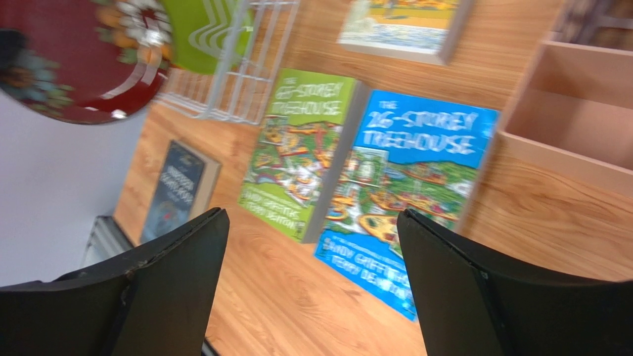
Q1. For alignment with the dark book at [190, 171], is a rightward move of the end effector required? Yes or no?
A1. no

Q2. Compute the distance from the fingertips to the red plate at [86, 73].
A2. 291 mm

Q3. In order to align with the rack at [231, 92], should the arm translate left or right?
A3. left

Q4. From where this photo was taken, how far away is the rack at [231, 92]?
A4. 524 mm

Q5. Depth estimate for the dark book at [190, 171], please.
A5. 531 mm

